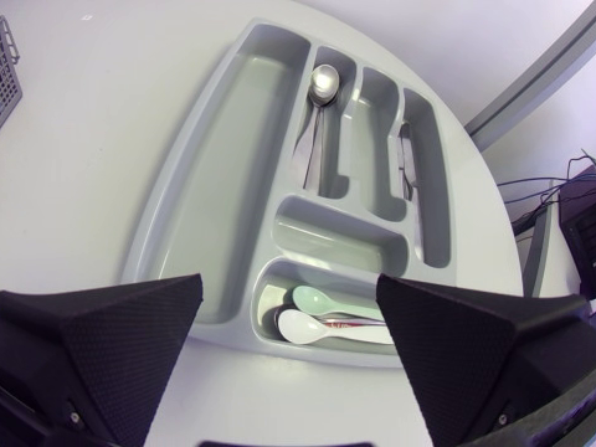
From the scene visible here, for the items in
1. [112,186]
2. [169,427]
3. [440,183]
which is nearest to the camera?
[169,427]

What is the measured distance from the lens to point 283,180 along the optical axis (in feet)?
0.71

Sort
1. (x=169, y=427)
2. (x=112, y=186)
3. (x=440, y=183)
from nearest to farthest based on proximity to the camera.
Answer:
(x=169, y=427) → (x=112, y=186) → (x=440, y=183)

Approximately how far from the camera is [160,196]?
18.0 centimetres

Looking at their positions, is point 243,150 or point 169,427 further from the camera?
point 243,150

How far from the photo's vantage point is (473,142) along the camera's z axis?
50.8 centimetres

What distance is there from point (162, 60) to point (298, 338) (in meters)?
0.35

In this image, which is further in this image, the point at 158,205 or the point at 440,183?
the point at 440,183

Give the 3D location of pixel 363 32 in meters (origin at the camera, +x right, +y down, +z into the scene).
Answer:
(0.158, -0.451, 0.548)

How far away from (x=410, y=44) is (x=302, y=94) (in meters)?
0.51

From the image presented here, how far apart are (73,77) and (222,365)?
0.36m

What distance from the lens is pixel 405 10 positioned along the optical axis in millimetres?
473

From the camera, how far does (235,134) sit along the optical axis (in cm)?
27.3

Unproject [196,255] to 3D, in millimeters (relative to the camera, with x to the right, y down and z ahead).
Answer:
(-80, 26, 214)

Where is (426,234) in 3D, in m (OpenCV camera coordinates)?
(0.147, 0.013, 0.300)

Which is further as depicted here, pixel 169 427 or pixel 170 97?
pixel 170 97

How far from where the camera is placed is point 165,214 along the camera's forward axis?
19.7cm

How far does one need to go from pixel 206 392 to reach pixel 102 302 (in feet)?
0.56

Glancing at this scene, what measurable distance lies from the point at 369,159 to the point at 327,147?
59mm

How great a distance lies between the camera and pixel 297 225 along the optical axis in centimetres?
24.1

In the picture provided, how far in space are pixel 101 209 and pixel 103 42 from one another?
0.26 metres

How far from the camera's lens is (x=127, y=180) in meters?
0.21

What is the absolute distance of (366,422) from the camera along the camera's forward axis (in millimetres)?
207
